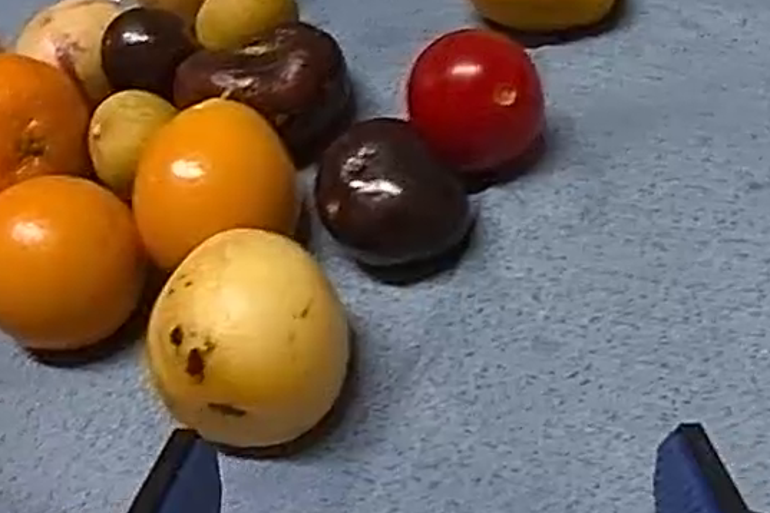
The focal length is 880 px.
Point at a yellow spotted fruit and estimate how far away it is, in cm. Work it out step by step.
Pixel: (248, 340)
Opposite edges: (165, 284), (337, 399)
Apparent span = √((337 − 165)² + (399 − 284)²) = 207 px
Real span ≈ 3.5 cm
Distance from the camera = focal length × real span / apparent span = 880 × 3.5 / 207 = 14.9 cm
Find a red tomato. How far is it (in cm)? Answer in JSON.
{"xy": [476, 101], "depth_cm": 17.9}
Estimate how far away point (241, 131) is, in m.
0.17
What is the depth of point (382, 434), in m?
0.16
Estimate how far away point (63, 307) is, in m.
0.16
